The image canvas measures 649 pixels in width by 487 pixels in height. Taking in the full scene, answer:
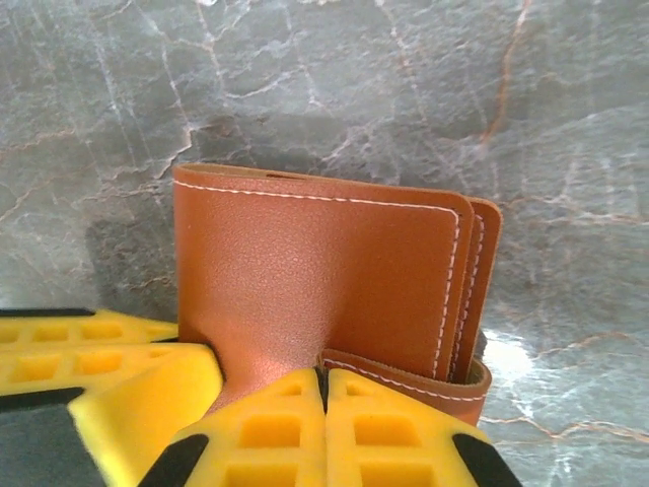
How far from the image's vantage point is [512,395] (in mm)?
104

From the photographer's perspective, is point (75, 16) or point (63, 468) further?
point (75, 16)

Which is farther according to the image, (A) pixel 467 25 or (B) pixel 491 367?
(B) pixel 491 367

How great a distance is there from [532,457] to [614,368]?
1.35 inches

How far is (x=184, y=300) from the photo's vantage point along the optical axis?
109 millimetres

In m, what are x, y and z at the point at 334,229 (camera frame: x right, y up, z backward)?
(0.001, 0.002, -0.088)

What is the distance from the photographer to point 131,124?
0.114 meters

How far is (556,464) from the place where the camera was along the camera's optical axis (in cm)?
10.7

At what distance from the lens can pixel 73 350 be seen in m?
0.095

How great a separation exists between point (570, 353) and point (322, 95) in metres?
0.087

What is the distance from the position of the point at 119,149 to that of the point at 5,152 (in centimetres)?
4.8

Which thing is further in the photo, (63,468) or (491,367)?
(491,367)

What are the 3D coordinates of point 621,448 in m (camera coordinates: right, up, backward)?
(0.074, -0.053, -0.100)

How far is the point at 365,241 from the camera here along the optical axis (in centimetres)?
8.7

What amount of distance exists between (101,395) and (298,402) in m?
0.042

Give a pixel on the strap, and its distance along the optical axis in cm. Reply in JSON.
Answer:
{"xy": [408, 377], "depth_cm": 8.9}

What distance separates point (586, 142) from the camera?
8.2cm

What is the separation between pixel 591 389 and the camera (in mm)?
98
